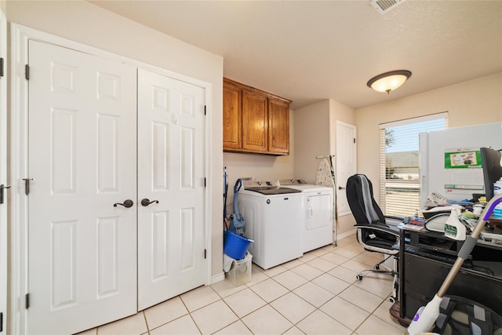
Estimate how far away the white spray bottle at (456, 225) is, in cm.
106.4
